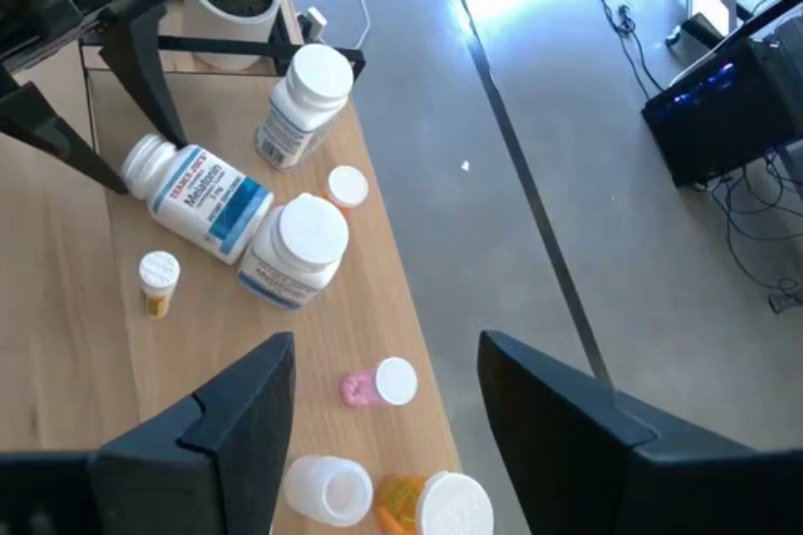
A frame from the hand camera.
**Project the fingertip-to-pink vial vector onto the approach axis: how long is it? Tell me briefly.**
Approximately 131mm.

**Up or down in my own frame, to aim at the pink vial? Tell me briefly.**
Down.

**Test item: indicate whether the white bottle located at (x=208, y=201) is located left or right of the gripper. Answer in a sentence.**
That's left.

